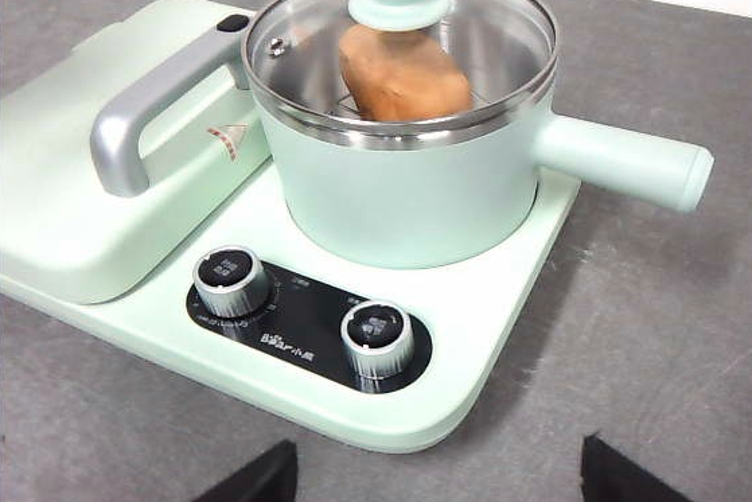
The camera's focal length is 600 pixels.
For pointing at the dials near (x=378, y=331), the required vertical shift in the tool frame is down.
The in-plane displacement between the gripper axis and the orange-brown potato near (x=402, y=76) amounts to 0.7 inches left and 2.9 inches up.
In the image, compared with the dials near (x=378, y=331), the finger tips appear lower.
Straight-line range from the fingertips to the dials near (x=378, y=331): 6.4 inches.
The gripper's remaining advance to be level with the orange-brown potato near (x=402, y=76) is 8.8 inches.
